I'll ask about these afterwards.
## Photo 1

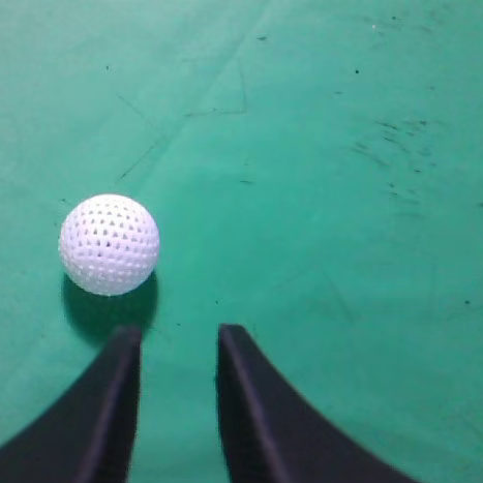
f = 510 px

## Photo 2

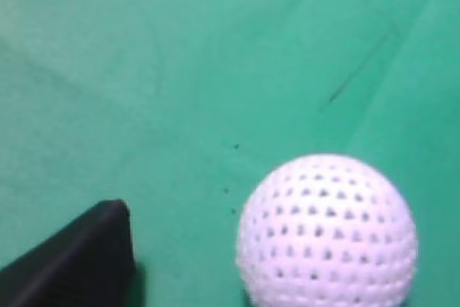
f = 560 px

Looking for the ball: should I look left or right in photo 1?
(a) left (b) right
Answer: a
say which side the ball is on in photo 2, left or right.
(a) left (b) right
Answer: b
